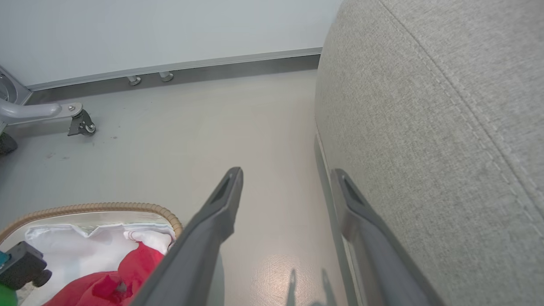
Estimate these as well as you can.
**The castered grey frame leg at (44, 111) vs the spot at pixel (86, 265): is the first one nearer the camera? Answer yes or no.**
no

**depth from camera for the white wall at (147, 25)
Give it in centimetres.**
51.2 centimetres

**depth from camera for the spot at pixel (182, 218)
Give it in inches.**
17.4 inches

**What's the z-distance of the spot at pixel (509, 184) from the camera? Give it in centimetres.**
9.9 centimetres

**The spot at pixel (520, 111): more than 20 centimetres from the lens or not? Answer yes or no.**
no

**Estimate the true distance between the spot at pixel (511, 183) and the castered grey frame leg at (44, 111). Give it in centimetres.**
81.1 centimetres

